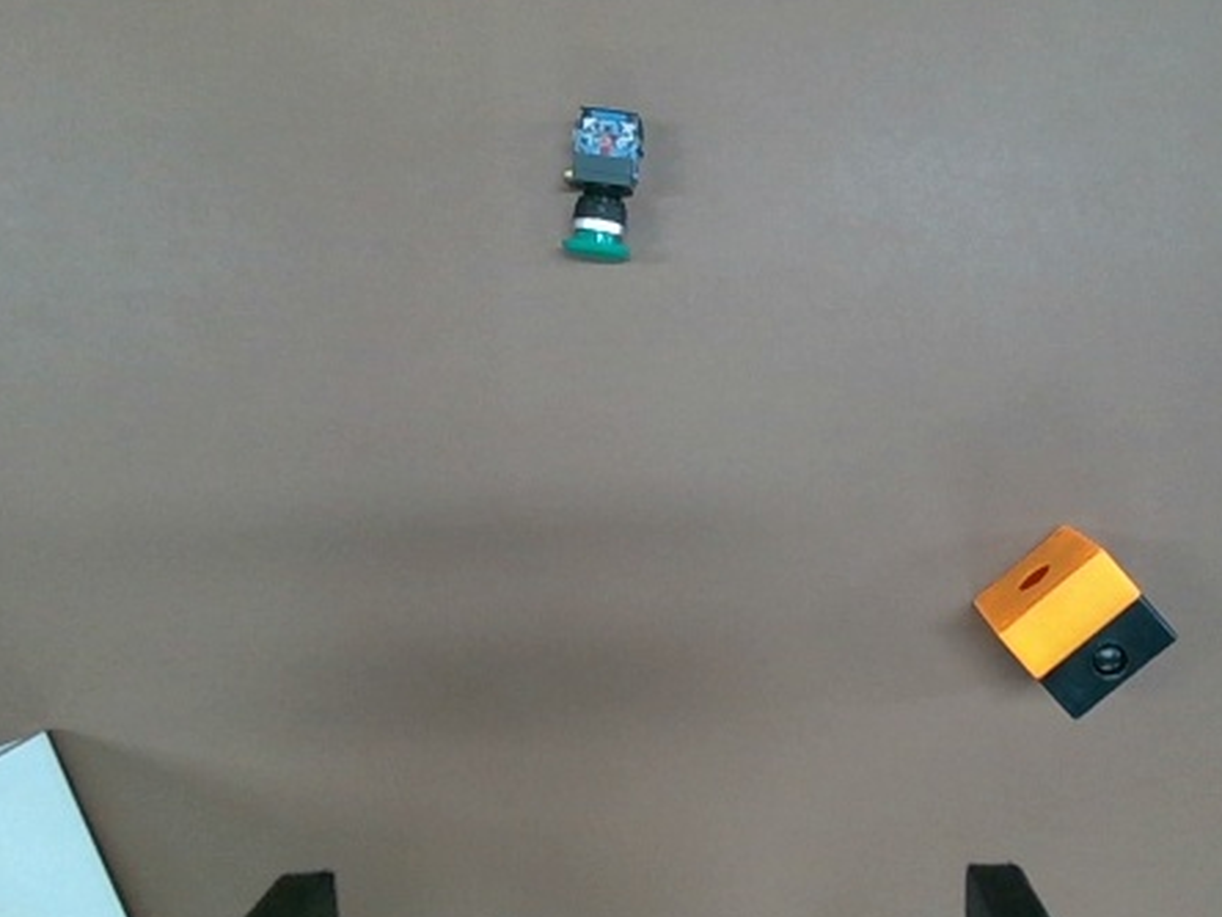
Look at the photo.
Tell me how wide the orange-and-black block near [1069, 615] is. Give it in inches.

2.8

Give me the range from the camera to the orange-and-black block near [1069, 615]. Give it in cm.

56.3

